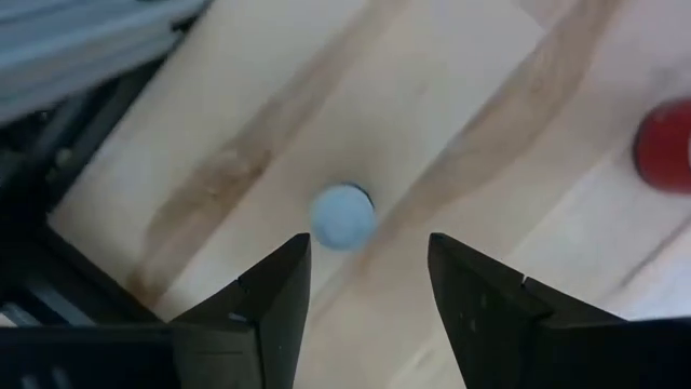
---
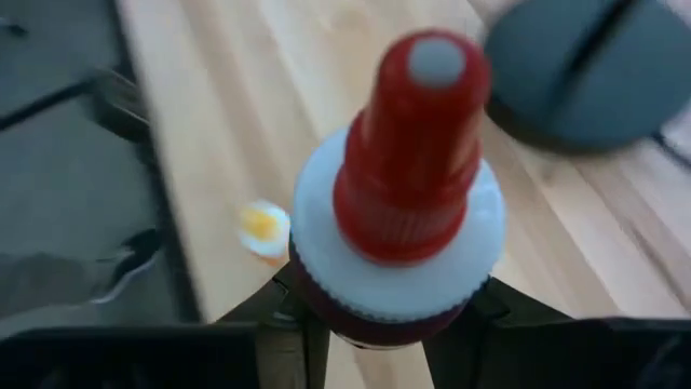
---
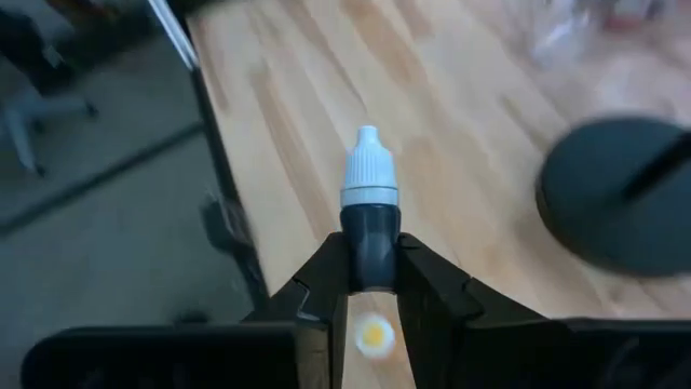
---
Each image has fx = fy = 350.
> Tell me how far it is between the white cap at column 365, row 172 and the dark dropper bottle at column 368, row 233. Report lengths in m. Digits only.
0.017
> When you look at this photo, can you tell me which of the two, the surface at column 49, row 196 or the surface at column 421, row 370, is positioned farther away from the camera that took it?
surface at column 49, row 196
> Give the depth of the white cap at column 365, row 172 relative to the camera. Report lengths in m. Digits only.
0.099
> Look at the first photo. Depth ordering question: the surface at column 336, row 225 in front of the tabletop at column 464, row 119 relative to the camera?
yes
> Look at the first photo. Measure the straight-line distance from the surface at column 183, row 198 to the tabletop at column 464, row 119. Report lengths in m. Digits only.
0.106
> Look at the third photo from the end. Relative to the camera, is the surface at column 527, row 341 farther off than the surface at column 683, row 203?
no
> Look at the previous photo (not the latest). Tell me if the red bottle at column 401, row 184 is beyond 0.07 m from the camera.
no
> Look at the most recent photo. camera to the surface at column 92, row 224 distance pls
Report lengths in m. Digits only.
1.580
